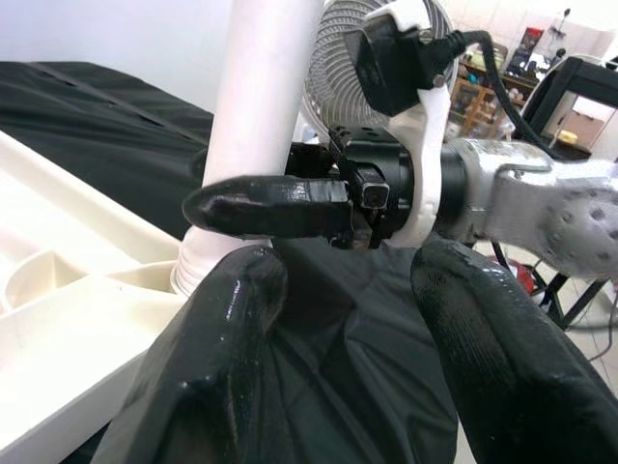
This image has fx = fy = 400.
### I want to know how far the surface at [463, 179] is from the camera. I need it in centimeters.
19 cm

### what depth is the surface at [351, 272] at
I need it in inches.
12 in

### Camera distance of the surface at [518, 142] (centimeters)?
20 cm

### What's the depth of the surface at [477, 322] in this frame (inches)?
3 in

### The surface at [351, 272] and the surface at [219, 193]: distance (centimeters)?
18 cm

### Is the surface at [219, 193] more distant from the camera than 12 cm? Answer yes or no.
yes

